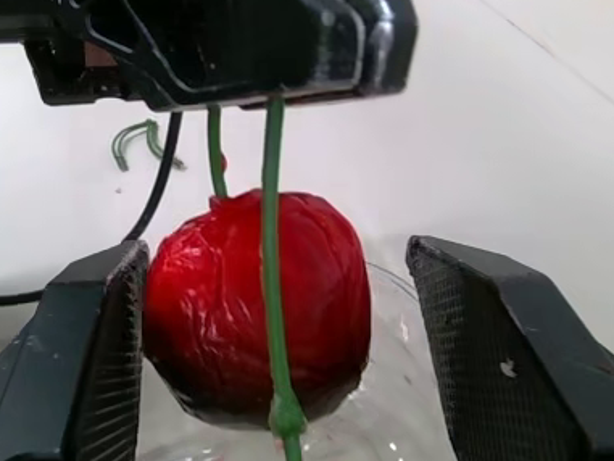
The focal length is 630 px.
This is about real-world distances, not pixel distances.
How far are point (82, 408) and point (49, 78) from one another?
8.3cm

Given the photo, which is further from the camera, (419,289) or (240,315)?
(419,289)

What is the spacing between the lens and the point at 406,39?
0.056m

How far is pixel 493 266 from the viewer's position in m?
0.083

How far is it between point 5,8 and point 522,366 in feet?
0.331

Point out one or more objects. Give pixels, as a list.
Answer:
- green stem [271, 166]

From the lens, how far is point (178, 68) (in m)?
0.064

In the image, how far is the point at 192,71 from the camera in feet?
0.209

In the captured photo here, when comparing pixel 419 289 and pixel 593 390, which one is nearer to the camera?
pixel 593 390

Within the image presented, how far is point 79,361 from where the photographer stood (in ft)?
0.210

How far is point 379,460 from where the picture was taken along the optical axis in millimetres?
257

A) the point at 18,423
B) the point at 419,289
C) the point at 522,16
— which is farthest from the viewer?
the point at 522,16

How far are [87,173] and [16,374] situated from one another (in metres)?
0.344

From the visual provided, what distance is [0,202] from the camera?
377 millimetres

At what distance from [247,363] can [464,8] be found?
1.489ft

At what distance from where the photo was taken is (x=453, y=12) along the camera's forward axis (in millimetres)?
475

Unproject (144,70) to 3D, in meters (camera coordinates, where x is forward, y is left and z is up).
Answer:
(0.067, 0.018, 0.018)

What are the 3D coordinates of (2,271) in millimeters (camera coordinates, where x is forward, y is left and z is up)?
(338, 171, -23)
